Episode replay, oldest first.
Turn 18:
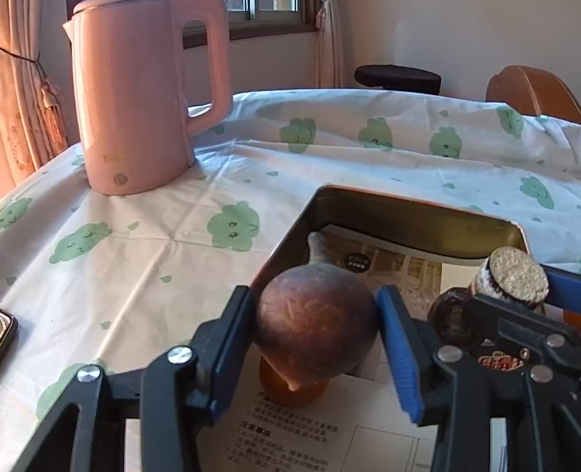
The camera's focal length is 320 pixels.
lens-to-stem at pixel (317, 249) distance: 23 cm.
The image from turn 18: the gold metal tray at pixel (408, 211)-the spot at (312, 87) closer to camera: The gold metal tray at pixel (408, 211).
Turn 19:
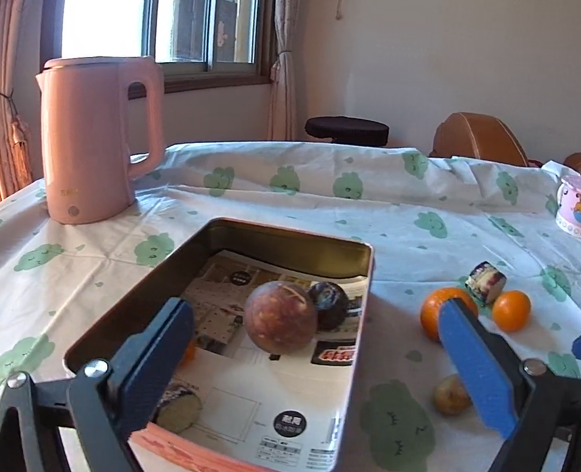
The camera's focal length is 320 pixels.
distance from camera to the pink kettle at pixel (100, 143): 34 cm.
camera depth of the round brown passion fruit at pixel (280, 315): 19 cm.
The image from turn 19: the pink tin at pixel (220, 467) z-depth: 11 cm.
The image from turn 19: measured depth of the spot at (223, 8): 164 cm.
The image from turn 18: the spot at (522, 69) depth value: 108 cm.
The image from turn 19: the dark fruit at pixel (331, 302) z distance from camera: 23 cm.
